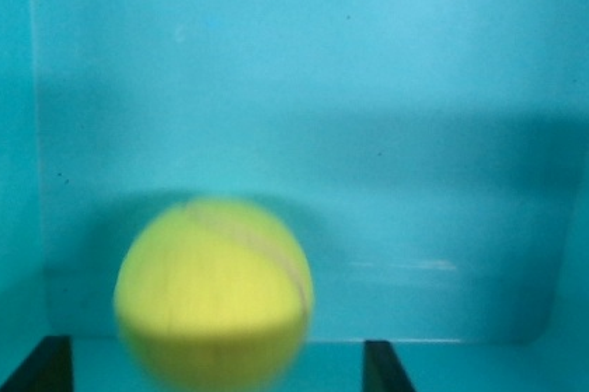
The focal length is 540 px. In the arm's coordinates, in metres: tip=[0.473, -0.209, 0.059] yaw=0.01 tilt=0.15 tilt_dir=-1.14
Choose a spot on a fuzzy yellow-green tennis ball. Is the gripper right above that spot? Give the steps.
Fuzzy yellow-green tennis ball: at (215, 286)
Where the gripper would land: (221, 319)
Error right in the picture ≈ -0.001 m
Error up in the picture ≈ 0.009 m
Picture right, in the arm's axes = (cos(yaw), sin(yaw)) = (cos(0.01), sin(0.01)) = (1.000, 0.010)
Picture up, in the arm's axes = (-sin(yaw), cos(yaw)) = (-0.010, 1.000)
Move = error right * picture right + error up * picture up = -0.001 * (1.000, 0.010) + 0.009 * (-0.010, 1.000) = (-0.001, 0.009) m
New position = tip + move = (0.473, -0.209) + (-0.001, 0.009) = (0.472, -0.200) m
Length of the move = sqrt((-0.001)^2 + 0.009^2) = 0.009 m
Lined up (within 0.02 m)? 0.009 < 0.02, so yes
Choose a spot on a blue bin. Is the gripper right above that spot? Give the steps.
Blue bin: at (414, 37)
Where the gripper would land: (221, 319)
Error right in the picture ≈ 0.076 m
Error up in the picture ≈ 0.091 m
Picture right, in the arm's axes = (cos(yaw), sin(yaw)) = (cos(0.01), sin(0.01)) = (1.000, 0.010)
Picture up, in the arm's axes = (-sin(yaw), cos(yaw)) = (-0.010, 1.000)
Move = error right * picture right + error up * picture up = 0.076 * (1.000, 0.010) + 0.091 * (-0.010, 1.000) = (0.075, 0.092) m
New position = tip + move = (0.473, -0.209) + (0.075, 0.092) = (0.548, -0.117) m
Length of the move = sqrt(0.075^2 + 0.092^2) = 0.119 m
Lined up (within 0.02 m)? 0.119 >= 0.02, so no
